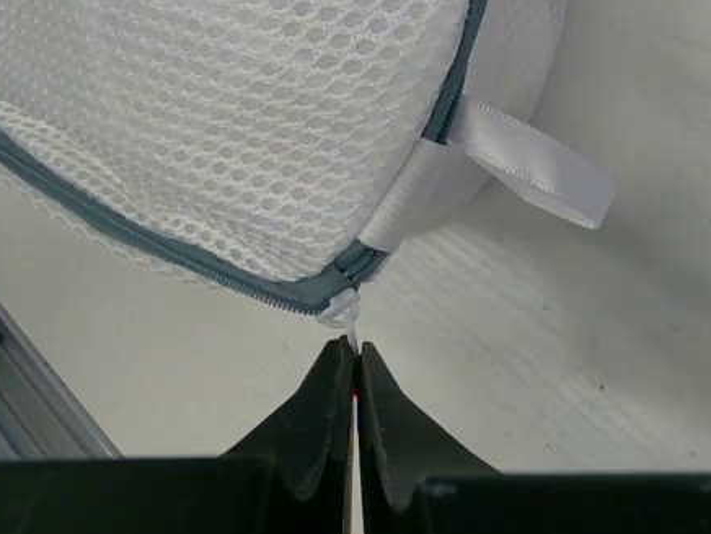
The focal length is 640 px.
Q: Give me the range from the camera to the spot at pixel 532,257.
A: 0.228 meters.
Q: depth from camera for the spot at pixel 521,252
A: 0.230 meters.
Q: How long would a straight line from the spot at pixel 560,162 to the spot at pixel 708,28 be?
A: 0.117 meters.
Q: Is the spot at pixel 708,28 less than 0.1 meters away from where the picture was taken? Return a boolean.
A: False
